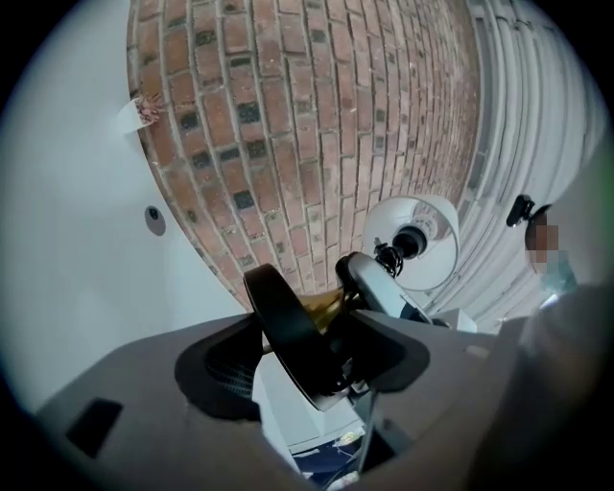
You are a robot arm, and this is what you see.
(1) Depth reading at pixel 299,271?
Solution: That's 54 cm.
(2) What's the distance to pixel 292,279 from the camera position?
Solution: 55 cm from the camera.
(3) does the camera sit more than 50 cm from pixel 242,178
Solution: Nope
